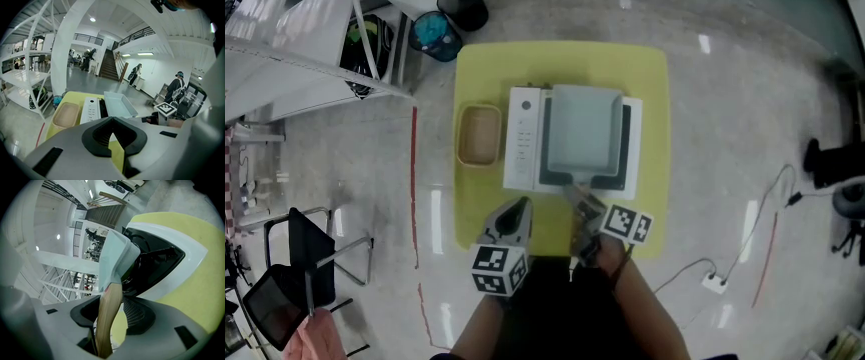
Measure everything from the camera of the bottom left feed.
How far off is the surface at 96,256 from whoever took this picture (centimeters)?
501.1 cm.
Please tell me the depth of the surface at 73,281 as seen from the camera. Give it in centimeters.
611.9 cm.
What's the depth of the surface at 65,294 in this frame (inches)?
41.9 in.
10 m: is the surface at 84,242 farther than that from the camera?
No.
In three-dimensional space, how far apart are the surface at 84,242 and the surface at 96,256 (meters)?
3.361 m.
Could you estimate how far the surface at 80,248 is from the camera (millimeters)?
6176 mm.
